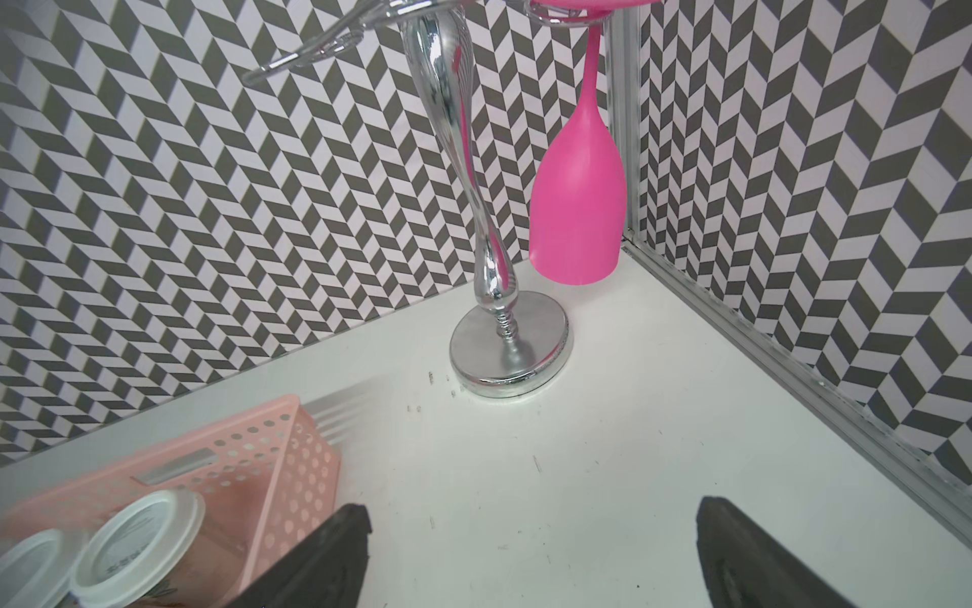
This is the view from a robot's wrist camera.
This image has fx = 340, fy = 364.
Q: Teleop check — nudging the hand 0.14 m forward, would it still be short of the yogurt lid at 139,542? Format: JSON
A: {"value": false}
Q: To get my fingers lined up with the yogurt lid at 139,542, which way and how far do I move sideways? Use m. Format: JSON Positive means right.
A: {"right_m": -0.268}
